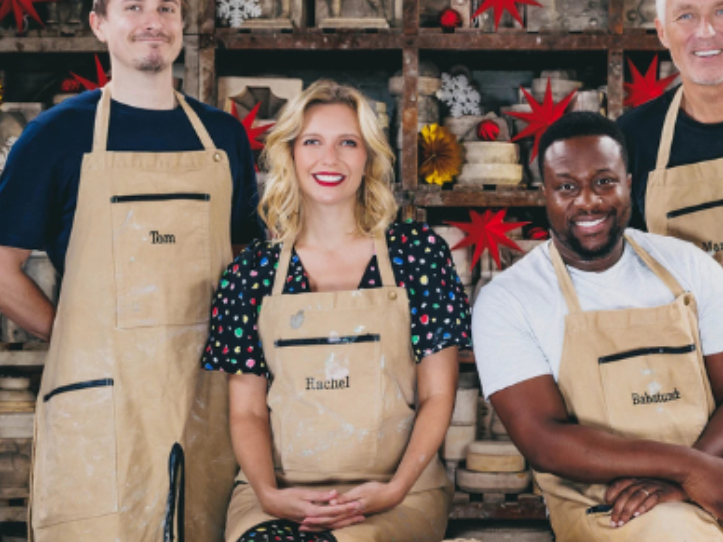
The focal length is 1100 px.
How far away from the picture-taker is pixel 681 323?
234 cm

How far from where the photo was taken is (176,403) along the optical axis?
279cm

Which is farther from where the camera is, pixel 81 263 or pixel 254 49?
pixel 254 49

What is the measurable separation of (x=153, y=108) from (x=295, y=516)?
1.18 m

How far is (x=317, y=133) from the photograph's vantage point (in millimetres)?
2663

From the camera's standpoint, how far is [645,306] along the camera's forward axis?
2.40 m

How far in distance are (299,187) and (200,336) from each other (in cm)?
47

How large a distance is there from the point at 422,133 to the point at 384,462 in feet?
5.94

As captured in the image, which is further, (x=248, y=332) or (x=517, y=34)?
(x=517, y=34)

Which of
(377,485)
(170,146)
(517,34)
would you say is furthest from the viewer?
(517,34)

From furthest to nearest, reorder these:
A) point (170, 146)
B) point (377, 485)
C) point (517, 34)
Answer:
1. point (517, 34)
2. point (170, 146)
3. point (377, 485)

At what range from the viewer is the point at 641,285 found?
7.97 ft

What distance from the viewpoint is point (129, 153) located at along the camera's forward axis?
9.47 ft

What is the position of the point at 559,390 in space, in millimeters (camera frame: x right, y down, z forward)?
(430, 258, 2364)

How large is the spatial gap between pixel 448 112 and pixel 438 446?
2.02m

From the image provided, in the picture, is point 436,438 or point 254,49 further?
point 254,49

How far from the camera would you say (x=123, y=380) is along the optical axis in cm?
278

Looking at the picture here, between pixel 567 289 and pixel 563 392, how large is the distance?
0.23 meters

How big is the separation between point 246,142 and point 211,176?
0.20 m

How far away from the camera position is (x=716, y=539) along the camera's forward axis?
203 centimetres

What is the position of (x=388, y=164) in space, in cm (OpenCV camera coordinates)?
(7, -27, 279)

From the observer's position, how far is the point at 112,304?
2825 millimetres

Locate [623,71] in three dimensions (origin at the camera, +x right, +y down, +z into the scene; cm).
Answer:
(98, -75, 409)
